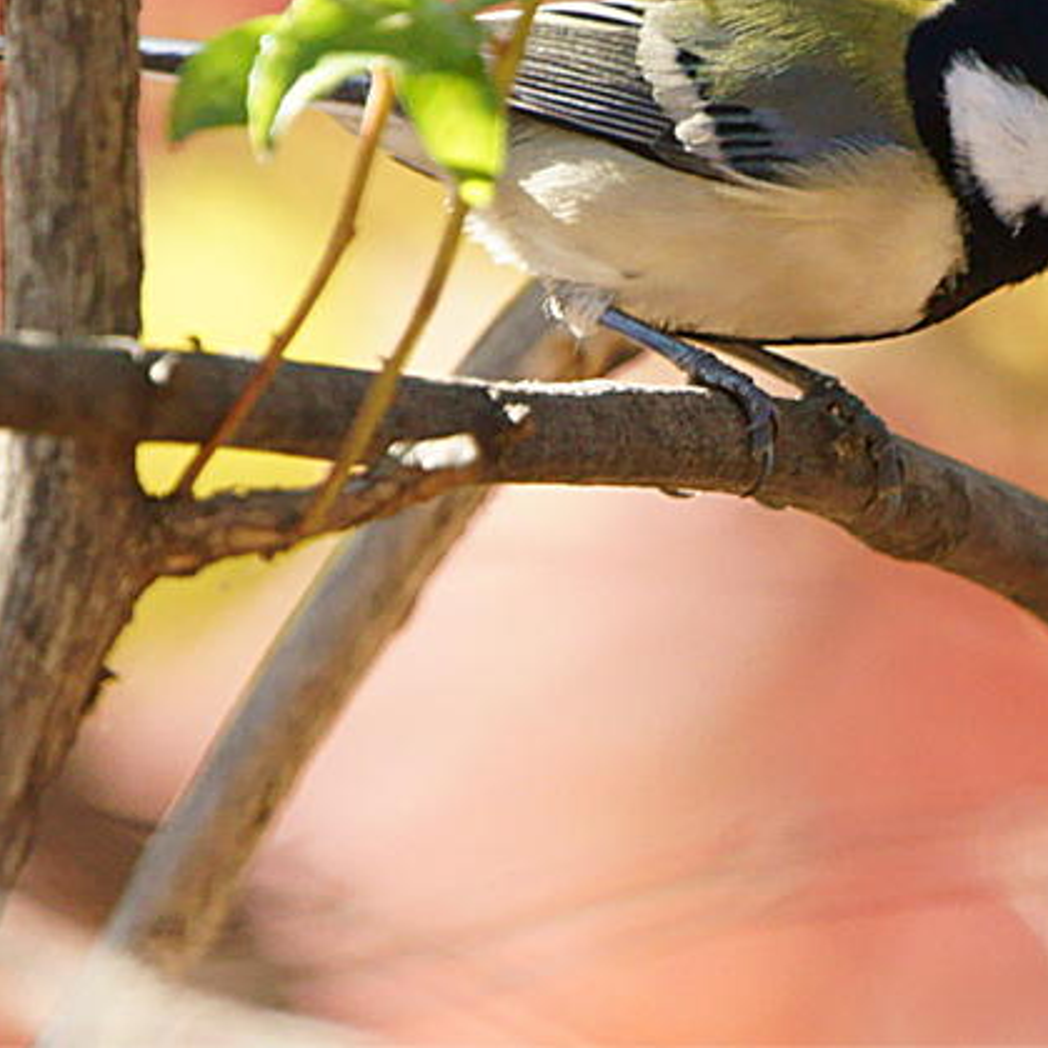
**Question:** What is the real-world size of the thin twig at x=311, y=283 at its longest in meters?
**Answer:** ~0.051 metres

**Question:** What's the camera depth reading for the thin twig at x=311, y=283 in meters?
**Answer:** ~0.405 metres

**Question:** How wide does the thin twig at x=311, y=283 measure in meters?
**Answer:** ~0.002 metres

